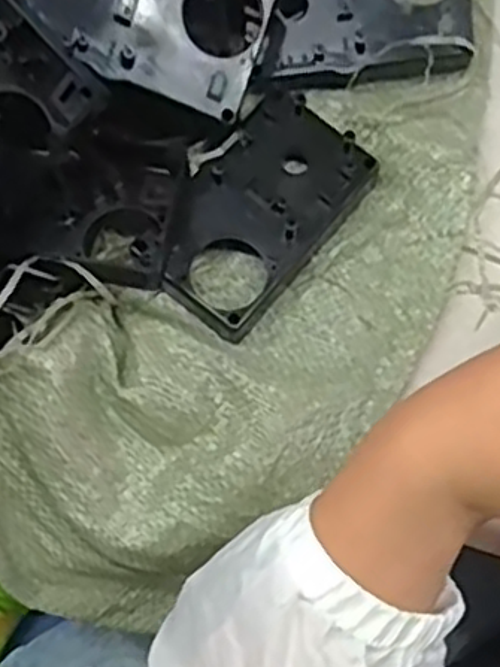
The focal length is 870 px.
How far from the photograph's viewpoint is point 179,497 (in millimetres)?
358

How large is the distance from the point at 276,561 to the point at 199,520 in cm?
7.5

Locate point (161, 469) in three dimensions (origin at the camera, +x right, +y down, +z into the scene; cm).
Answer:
(-3.7, 5.8, 36.7)

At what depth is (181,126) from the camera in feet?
1.33

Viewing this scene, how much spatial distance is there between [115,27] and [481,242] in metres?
0.17

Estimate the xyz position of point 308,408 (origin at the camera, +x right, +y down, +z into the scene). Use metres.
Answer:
(0.024, 0.032, 0.362)

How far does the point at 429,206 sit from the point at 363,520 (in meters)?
0.17

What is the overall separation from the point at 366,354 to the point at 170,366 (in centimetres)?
8.3

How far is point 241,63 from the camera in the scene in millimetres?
393

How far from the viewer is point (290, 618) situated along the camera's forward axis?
0.28m

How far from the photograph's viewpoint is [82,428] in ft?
1.16

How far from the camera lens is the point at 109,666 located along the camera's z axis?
436 mm

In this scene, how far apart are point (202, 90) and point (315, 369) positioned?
124 mm

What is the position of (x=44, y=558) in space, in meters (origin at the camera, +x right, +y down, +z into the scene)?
(-0.090, 0.098, 0.372)

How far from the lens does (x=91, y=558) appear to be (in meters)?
0.37

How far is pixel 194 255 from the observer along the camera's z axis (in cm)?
38.6

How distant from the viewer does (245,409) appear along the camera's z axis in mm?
361

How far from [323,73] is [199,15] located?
6.0 centimetres
